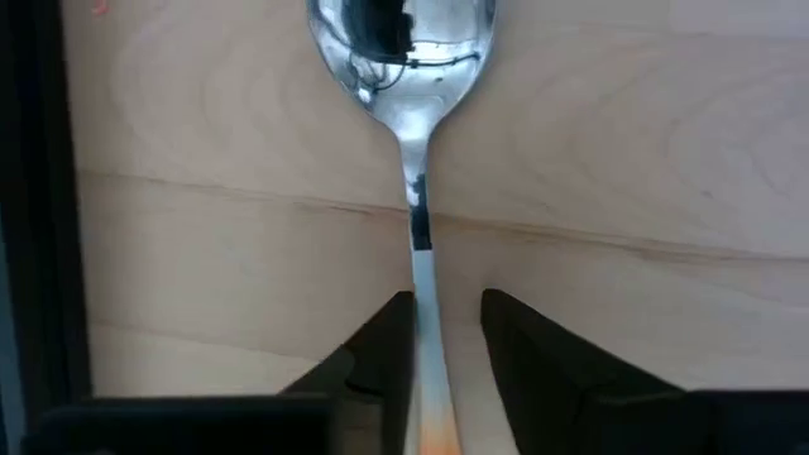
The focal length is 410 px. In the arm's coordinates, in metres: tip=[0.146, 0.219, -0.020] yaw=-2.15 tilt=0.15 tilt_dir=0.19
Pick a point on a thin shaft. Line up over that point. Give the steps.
Thin shaft: at (421, 272)
Spot straight below the gripper: (445, 302)
Error right in the picture ≈ -0.005 m
Error up in the picture ≈ 0.012 m
Picture right, in the arm's axes = (cos(yaw), sin(yaw)) = (cos(-2.15), sin(-2.15)) = (-0.547, -0.837)
Picture up, in the arm's axes = (-sin(yaw), cos(yaw)) = (0.837, -0.547)
Move = error right × picture right + error up × picture up = -0.005 × (-0.547, -0.837) + 0.012 × (0.837, -0.547) = (0.013, -0.002) m
Target = tip + move = (0.146, 0.219) + (0.013, -0.002) = (0.159, 0.217) m
Length of the move = √(0.013² + (-0.002)²) = 0.013 m
Lined up already (within 0.02 m)? 0.013 < 0.02, so yes
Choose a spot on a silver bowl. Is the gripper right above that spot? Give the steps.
Silver bowl: at (403, 46)
Spot straight below the gripper: (445, 302)
Error right in the picture ≈ -0.009 m
Error up in the picture ≈ 0.062 m
Picture right, in the arm's axes = (cos(yaw), sin(yaw)) = (cos(-2.15), sin(-2.15)) = (-0.547, -0.837)
Picture up, in the arm's axes = (-sin(yaw), cos(yaw)) = (0.837, -0.547)
Move = error right × picture right + error up × picture up = -0.009 × (-0.547, -0.837) + 0.062 × (0.837, -0.547) = (0.057, -0.026) m
Target = tip + move = (0.146, 0.219) + (0.057, -0.026) = (0.203, 0.193) m
Length of the move = √(0.057² + (-0.026)²) = 0.063 m
Lined up (within 0.02 m)? 0.063 ≥ 0.02, so no
